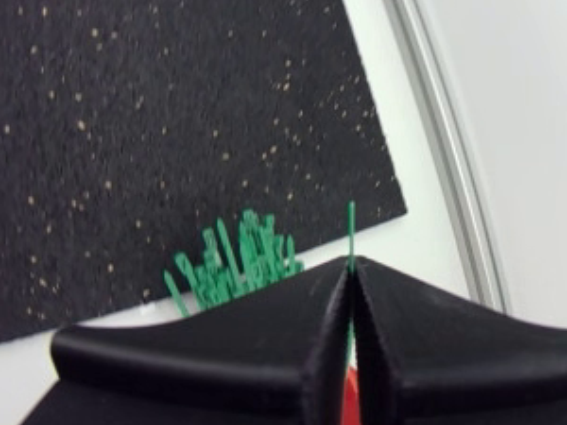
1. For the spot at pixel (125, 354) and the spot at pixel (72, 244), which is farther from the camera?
the spot at pixel (72, 244)
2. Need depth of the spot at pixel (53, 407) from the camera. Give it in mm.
39 mm
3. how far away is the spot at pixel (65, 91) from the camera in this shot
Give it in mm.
343 mm
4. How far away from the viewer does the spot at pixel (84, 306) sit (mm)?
338 mm
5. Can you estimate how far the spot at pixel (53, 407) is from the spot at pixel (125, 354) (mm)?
11 mm
